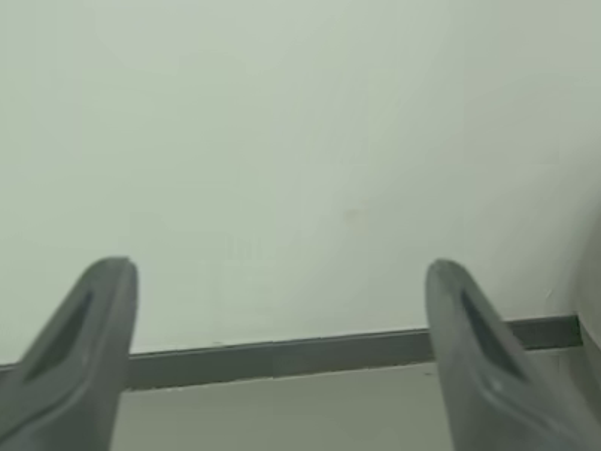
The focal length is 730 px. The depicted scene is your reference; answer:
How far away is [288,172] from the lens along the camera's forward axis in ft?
2.291

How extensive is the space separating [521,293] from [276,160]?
1.135ft

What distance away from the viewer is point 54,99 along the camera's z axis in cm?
61.5

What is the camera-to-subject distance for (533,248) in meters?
0.813

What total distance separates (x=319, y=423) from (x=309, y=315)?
11.7 centimetres

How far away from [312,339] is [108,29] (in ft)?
1.324

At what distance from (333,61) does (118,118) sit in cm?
19.5

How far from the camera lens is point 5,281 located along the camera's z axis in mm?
697

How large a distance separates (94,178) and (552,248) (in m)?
0.499

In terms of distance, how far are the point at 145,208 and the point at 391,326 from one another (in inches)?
12.56

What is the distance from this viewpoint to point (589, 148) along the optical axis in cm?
75.4

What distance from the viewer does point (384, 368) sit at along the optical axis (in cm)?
85.9

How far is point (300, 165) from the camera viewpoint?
69.8 centimetres

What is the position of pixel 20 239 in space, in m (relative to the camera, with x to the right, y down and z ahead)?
(-0.264, 0.013, 0.676)

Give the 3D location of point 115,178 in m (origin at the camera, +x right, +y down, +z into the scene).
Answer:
(-0.169, -0.044, 0.664)

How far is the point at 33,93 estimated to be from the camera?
0.608m

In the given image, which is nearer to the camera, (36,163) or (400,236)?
(36,163)

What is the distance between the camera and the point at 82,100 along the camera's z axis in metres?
0.620

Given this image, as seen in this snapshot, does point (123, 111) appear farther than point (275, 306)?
No

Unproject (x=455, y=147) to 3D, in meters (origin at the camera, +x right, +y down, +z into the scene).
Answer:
(0.152, -0.077, 0.722)
